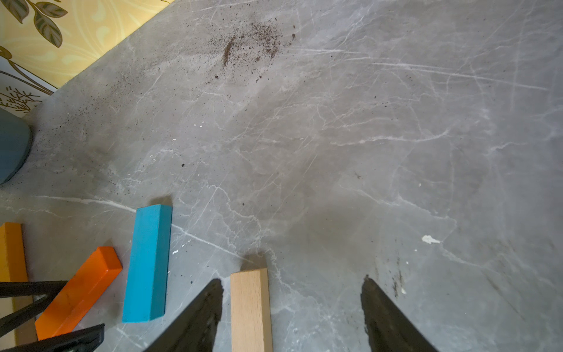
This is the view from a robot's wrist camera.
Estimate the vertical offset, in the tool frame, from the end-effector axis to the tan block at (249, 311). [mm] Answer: 55 down
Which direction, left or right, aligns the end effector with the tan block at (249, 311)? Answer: left
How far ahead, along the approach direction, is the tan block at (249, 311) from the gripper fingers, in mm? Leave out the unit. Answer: 23
